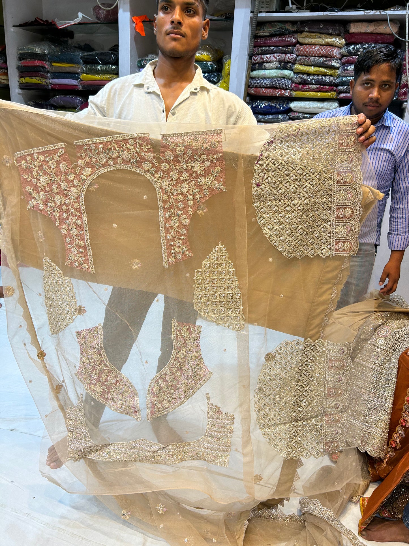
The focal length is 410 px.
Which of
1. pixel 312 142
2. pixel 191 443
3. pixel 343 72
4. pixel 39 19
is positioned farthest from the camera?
pixel 39 19

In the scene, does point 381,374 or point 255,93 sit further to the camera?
point 255,93

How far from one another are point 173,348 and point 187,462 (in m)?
0.41

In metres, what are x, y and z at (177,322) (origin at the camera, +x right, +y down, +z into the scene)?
(-0.08, 0.15, 1.24)

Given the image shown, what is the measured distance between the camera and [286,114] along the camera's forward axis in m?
2.96

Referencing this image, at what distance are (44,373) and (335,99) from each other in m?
2.59

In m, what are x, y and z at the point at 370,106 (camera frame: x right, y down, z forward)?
(0.70, -0.70, 1.74)

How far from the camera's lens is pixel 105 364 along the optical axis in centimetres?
128

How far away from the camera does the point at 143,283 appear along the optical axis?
1235 mm

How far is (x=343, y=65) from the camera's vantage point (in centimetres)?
274

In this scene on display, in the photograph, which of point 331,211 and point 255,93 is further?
point 255,93

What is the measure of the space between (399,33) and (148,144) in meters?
2.33

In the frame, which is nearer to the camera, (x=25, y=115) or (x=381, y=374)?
(x=25, y=115)

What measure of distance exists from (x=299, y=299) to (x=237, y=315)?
0.18 metres

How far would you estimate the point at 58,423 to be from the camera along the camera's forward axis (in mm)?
1344

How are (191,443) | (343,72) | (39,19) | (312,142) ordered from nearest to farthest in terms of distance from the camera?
(312,142), (191,443), (343,72), (39,19)

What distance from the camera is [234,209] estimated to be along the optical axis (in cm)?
115

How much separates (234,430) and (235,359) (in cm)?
23

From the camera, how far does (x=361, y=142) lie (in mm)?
1081

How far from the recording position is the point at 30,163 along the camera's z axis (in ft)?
3.83

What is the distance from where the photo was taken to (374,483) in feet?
5.31

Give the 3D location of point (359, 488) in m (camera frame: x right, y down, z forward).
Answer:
(0.57, 0.79, 1.52)

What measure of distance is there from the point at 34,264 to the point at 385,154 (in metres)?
1.45
